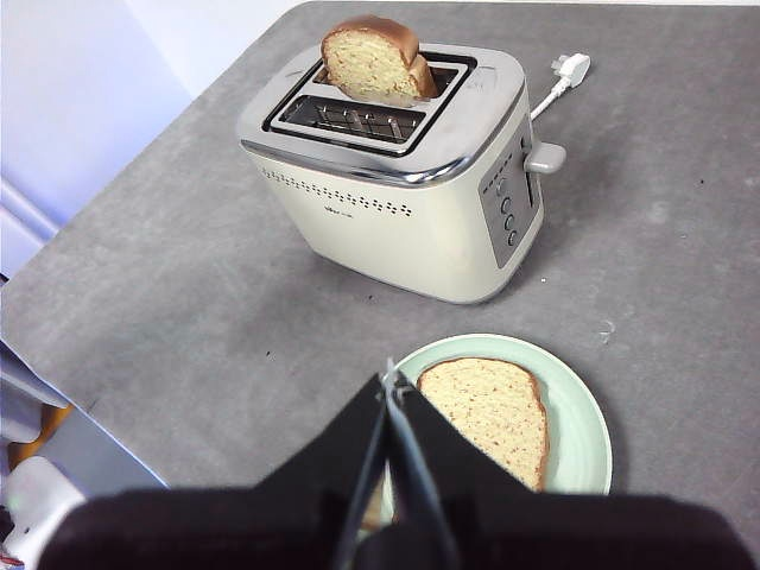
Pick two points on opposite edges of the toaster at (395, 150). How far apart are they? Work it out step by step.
Real span ≈ 29.3 cm
Endpoints: (252, 100), (542, 201)
Apparent span = √((542 - 252)² + (201 - 100)²) = 307 px
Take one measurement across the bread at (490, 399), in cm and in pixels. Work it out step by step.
Real span ≈ 10.8 cm
Endpoints: (443, 362), (547, 444)
Apparent span = √((547 - 443)² + (444 - 362)²) = 132 px
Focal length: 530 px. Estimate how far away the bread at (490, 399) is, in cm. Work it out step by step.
Depth = focal length × real span / apparent span = 530 × 10.8 / 132 = 43.4 cm
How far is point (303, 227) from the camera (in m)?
0.56
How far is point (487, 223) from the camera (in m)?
0.43
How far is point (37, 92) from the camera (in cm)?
134.8
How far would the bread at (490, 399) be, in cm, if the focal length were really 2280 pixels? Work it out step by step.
Depth = focal length × real span / apparent span = 2280 × 10.8 / 132 = 186.5 cm
